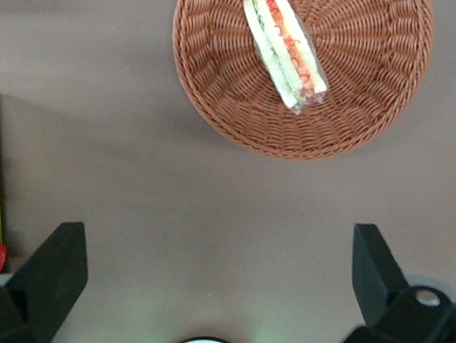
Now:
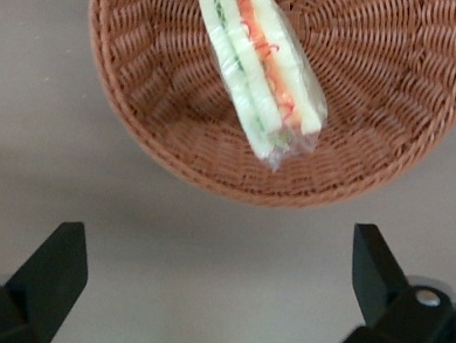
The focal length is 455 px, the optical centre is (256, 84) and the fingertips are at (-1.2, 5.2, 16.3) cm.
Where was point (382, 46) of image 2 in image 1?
[364, 49]
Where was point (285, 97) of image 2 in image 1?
[304, 70]
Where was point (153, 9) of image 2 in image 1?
[211, 20]
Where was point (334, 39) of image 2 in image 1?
[332, 43]
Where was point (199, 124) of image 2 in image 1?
[236, 102]
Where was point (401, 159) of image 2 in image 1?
[377, 125]
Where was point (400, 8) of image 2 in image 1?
[376, 23]
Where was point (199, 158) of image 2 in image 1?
[238, 123]
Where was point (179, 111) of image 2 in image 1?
[224, 91]
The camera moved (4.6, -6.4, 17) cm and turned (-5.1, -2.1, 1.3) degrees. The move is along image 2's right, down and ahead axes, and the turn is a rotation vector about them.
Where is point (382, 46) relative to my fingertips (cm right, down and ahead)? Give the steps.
Same point in image 1: (364, 49)
Lens distortion: small
Without the rotation = (364, 49) rotated by (5.1, 2.1, -1.3) degrees = (382, 5)
Shift in y = 5 - 46 = -41 px
Pixels from centre = 5 - 84 = -79 px
Depth = (focal length * move down - pixels from centre * move ahead) / shift = (455 * (-6.4) - (-79) * 17) / (-41) = (-2912 - (-1343)) / (-41) = -1569 / (-41) = 38.3 cm
Right of the camera = (x - centre x) * depth / focal length = (382 - 256) * 38.3 / 455 = 10.6 cm
Down from the camera = (y - centre y) * depth / focal length = (46 - 84) * 38.3 / 455 = -3.2 cm
Offset = (right, down, depth) - fingertips = (10.6, -3.2, 38.3) - (-1.2, 5.2, 16.3) = (11.8, -8.4, 22.0) cm
Between the fingers? no
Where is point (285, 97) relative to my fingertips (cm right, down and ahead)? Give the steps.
Same point in image 1: (304, 70)
Lens distortion: small
Without the rotation = (304, 70) rotated by (5.1, 2.1, -1.3) degrees = (321, 28)
Shift in y = 28 - 97 = -69 px
Pixels from centre = 28 - 84 = -56 px
Depth = (focal length * move down - pixels from centre * move ahead) / shift = (455 * (-6.4) - (-56) * 17) / (-69) = (-2912 - (-952)) / (-69) = -1960 / (-69) = 28.4 cm
Right of the camera = (x - centre x) * depth / focal length = (285 - 256) * 28.4 / 455 = 1.8 cm
Down from the camera = (y - centre y) * depth / focal length = (97 - 84) * 28.4 / 455 = 0.8 cm
Offset = (right, down, depth) - fingertips = (1.8, 0.8, 28.4) - (-1.2, 5.2, 16.3) = (3.0, -4.4, 12.1) cm
Between the fingers? no
